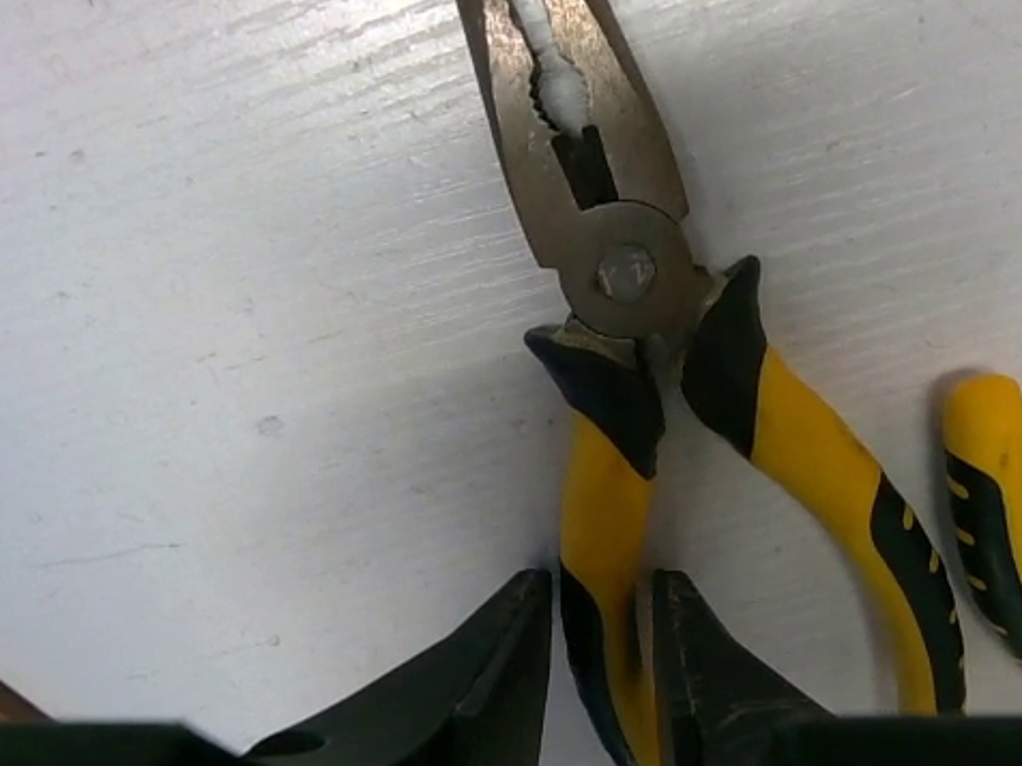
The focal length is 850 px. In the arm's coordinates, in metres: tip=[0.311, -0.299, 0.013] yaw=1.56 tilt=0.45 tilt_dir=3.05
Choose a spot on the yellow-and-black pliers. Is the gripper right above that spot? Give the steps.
Yellow-and-black pliers: at (595, 185)
Spot straight below the gripper: (599, 587)
Offset right in the picture ~ 0.000 m
Offset up in the picture ~ 0.068 m
Picture right, in the arm's axes = (cos(yaw), sin(yaw)) = (cos(1.56), sin(1.56)) = (0.011, 1.000)
Picture up, in the arm's axes = (-sin(yaw), cos(yaw)) = (-1.000, 0.011)
Move = offset right * picture right + offset up * picture up = 0.000 * (0.011, 1.000) + 0.068 * (-1.000, 0.011) = (-0.068, 0.001) m
Target = tip + move = (0.311, -0.299) + (-0.068, 0.001) = (0.243, -0.298) m
Distance to move = sqrt((-0.068)**2 + 0.001**2) = 0.068 m
Lined up (within 0.02 m)? 0.068 >= 0.02, so no
